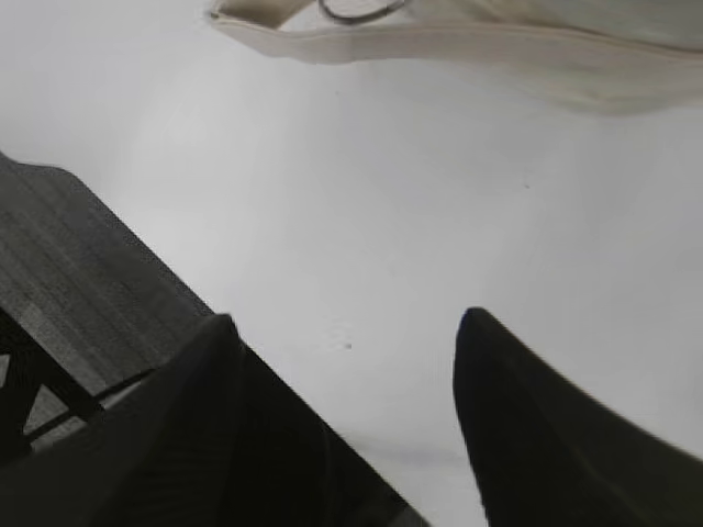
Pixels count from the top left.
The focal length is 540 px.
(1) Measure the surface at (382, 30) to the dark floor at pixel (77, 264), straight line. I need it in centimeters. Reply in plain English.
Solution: Going straight from the surface at (382, 30) to the dark floor at pixel (77, 264) covers 116.8 cm.
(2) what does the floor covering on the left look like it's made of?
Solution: grey carpet, by the look of it
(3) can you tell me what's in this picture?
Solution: a close view down at a plain white surface with a beige fabric item at the top, dark gripper fingers at the bottom and a grey carpet-like floor off to the left.
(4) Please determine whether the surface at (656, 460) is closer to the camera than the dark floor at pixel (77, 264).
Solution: Yep
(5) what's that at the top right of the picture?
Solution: a beige cloth item, maybe a bag
